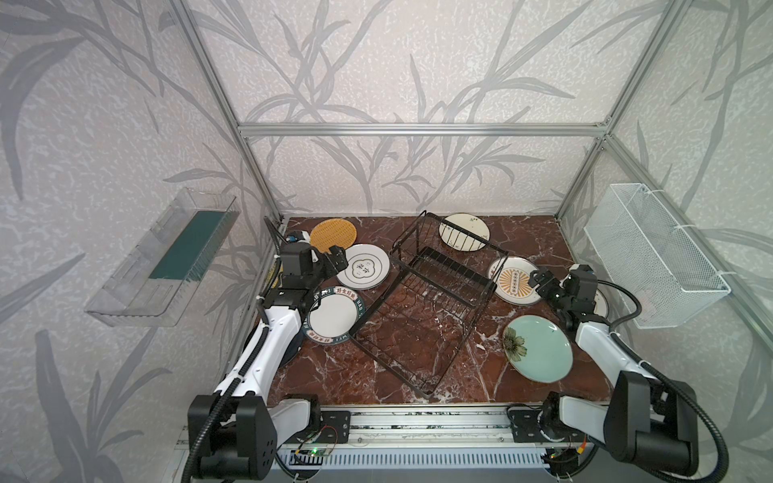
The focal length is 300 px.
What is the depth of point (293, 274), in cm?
62.2
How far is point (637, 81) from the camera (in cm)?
84.4
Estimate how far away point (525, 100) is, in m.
0.927
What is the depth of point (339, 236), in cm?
117.0
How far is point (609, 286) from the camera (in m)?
0.763
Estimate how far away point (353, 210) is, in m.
1.280
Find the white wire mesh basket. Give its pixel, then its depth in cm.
(664, 276), 63.9 cm
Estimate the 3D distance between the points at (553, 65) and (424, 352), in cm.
91.4
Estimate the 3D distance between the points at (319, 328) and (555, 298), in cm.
68.6
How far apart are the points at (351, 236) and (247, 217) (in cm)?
37.9
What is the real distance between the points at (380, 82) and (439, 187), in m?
0.455
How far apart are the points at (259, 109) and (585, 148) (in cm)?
111.3
